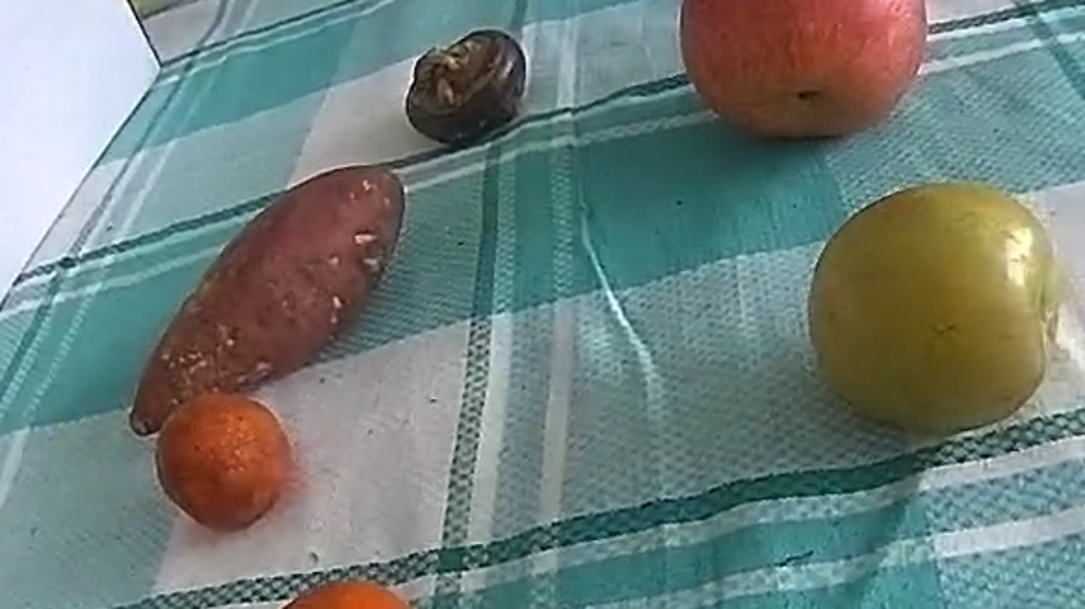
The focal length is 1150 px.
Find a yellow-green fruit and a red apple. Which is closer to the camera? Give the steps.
Yellow-green fruit: pixel (939, 286), depth: about 20.4 cm
Red apple: pixel (805, 10), depth: about 27.7 cm
Depths: 20.4 < 27.7
Closer to the camera: yellow-green fruit
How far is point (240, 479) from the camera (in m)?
0.24
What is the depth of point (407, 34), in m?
0.45
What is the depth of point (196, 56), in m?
0.51
